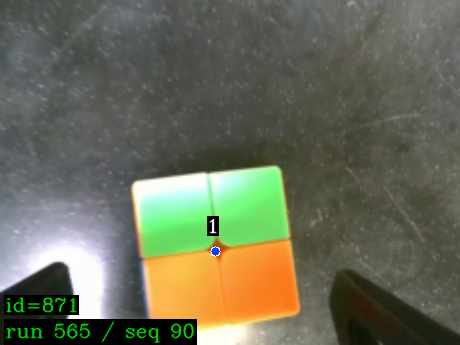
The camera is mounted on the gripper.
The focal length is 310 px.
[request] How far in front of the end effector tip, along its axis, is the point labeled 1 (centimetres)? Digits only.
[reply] 0.5
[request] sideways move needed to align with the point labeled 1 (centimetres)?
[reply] right 0.4
